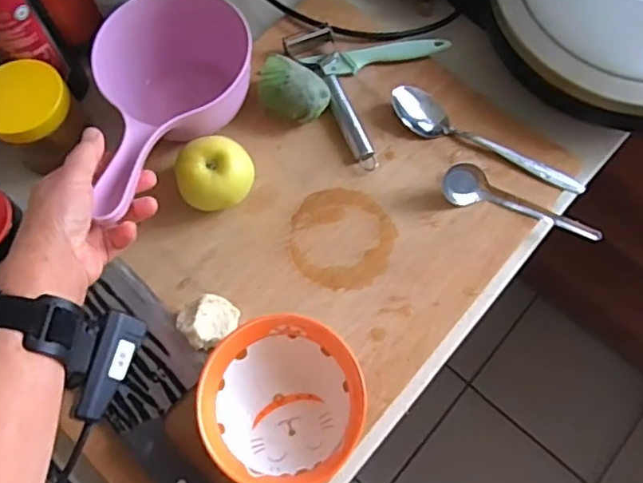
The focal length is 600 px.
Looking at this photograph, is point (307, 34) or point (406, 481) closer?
point (307, 34)

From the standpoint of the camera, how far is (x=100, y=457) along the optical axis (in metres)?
0.50

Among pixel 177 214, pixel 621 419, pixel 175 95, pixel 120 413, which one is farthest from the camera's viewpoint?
pixel 621 419

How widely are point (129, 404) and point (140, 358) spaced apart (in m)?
0.04

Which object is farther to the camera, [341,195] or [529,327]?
[529,327]

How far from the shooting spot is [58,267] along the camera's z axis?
0.38 meters

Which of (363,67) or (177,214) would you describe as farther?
(363,67)

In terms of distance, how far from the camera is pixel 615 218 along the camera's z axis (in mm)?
880

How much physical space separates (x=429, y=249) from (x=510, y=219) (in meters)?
0.08

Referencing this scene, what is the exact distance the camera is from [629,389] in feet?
3.84

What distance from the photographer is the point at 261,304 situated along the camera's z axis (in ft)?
1.78

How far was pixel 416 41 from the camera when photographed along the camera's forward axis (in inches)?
24.38

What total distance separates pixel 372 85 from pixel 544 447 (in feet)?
2.98

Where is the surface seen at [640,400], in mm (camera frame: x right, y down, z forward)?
(594, 292, 1163)

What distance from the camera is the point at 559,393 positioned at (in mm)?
1213

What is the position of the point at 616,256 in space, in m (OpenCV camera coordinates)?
(0.459, 0.021, 0.952)

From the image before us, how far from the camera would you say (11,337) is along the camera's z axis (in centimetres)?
34.0

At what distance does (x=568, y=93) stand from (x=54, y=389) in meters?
0.50

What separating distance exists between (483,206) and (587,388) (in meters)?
0.78

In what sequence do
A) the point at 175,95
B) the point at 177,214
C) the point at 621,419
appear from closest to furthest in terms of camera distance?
the point at 177,214 → the point at 175,95 → the point at 621,419

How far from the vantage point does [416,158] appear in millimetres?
595

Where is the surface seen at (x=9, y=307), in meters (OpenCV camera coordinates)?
(-0.181, 0.038, 0.350)

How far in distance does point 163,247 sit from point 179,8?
0.23 m
